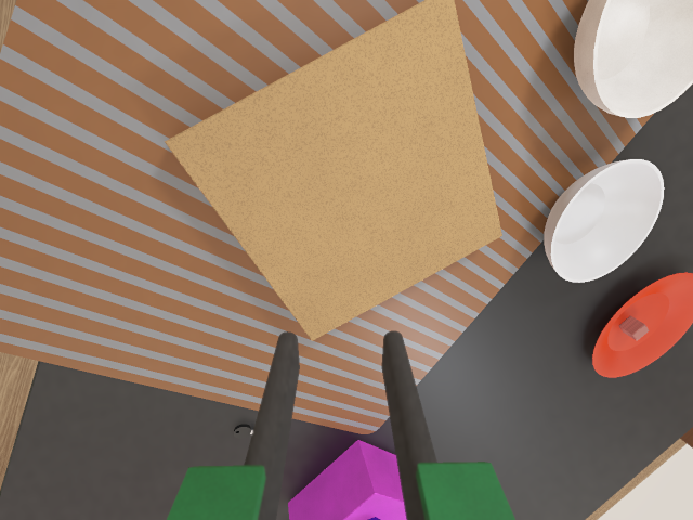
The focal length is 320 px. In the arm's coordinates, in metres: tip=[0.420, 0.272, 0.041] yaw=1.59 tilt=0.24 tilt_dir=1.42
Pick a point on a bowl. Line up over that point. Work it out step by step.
Bowl: at (635, 54)
Spot straight below the gripper: (301, 236)
Error right in the picture ~ 0.288 m
Error up in the picture ~ 0.126 m
Picture right, in the arm's axes = (cos(yaw), sin(yaw)) = (cos(1.59), sin(1.59)) = (-0.019, 1.000)
Picture up, in the arm's axes = (-sin(yaw), cos(yaw)) = (-1.000, -0.019)
Move = error right * picture right + error up * picture up = 0.288 * (-0.019, 1.000) + 0.126 * (-1.000, -0.019) = (-0.131, 0.286) m
New position = tip + move = (0.420, 0.272) + (-0.131, 0.286) = (0.289, 0.558) m
Length of the move = sqrt((-0.131)**2 + 0.286**2) = 0.315 m
Lined up already (within 0.02 m)? 0.315 >= 0.02, so no
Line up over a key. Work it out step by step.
Key: at (243, 430)
Spot straight below the gripper: (301, 236)
Error right in the picture ~ -0.074 m
Error up in the picture ~ -0.230 m
Picture right, in the arm's axes = (cos(yaw), sin(yaw)) = (cos(1.59), sin(1.59)) = (-0.019, 1.000)
Picture up, in the arm's axes = (-sin(yaw), cos(yaw)) = (-1.000, -0.019)
Move = error right * picture right + error up * picture up = -0.074 * (-0.019, 1.000) + (-0.230) * (-1.000, -0.019) = (0.231, -0.070) m
New position = tip + move = (0.420, 0.272) + (0.231, -0.070) = (0.651, 0.202) m
Length of the move = sqrt(0.231**2 + (-0.070)**2) = 0.241 m
Lined up already (within 0.02 m)? 0.241 >= 0.02, so no
